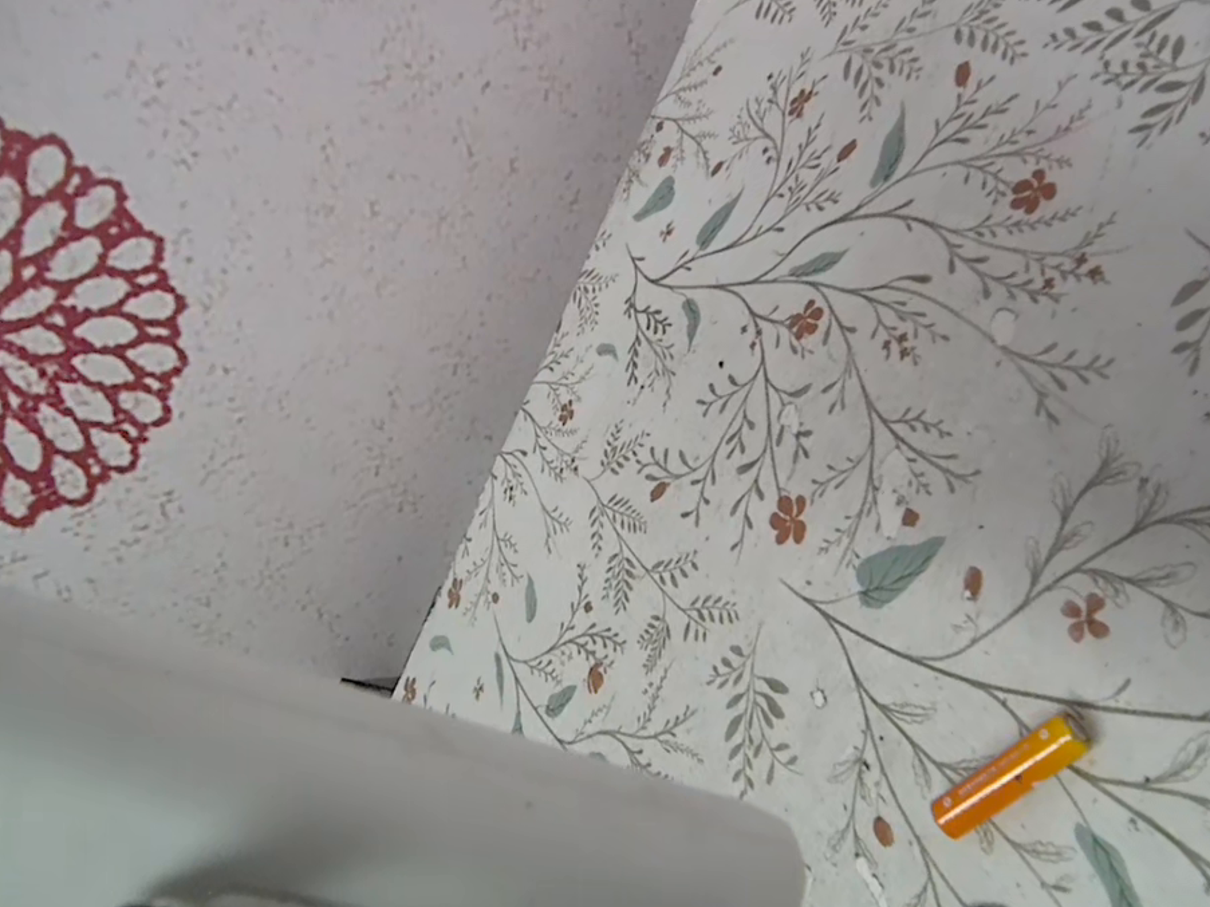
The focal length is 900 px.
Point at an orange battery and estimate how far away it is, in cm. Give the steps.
Location: (1048, 750)
Edge pixels: (938, 824), (1079, 728)
Size in pixels = sqrt((1079 - 938)^2 + (824 - 728)^2) = 171 px
True size: about 4.2 cm
Distance = focal length * true size / size in pixels = 900 * 4.2 / 171 = 22.1 cm
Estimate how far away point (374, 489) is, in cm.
58.9
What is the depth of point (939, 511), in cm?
27.5
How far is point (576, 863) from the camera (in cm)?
10.5
